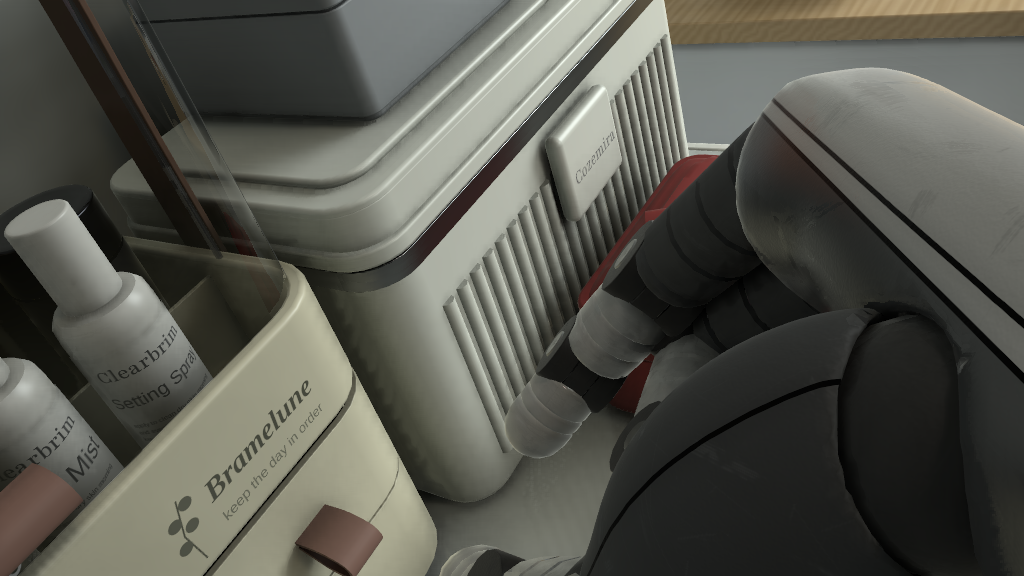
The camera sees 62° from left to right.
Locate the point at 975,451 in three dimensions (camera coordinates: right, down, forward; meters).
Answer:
(0.046, 0.016, 0.086)

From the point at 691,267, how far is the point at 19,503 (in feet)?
0.564

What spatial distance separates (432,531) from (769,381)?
0.293 m

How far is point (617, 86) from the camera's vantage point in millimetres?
442

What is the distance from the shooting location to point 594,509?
0.378 metres

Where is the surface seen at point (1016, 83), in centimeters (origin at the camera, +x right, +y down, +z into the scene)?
(38.5, -15.6, 65.6)

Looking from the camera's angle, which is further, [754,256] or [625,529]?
[754,256]

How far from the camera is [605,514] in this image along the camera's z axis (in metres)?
0.127

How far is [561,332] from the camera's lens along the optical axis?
0.801 ft

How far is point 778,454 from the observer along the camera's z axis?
0.101m

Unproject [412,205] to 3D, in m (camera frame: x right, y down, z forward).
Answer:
(-0.037, -0.030, 0.317)

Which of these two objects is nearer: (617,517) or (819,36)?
(617,517)

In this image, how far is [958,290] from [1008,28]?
2.107 ft

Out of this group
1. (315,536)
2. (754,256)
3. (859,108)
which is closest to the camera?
(859,108)

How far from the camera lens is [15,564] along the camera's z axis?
0.206m

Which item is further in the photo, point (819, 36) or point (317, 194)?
point (819, 36)

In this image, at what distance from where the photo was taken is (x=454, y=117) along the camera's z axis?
1.088 feet

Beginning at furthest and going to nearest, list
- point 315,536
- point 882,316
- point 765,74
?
point 765,74
point 315,536
point 882,316

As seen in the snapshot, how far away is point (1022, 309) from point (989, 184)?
21mm

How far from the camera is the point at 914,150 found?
0.382ft

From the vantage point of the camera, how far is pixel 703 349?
0.709 feet

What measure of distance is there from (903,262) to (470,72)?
27.3 cm

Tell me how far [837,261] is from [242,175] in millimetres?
261
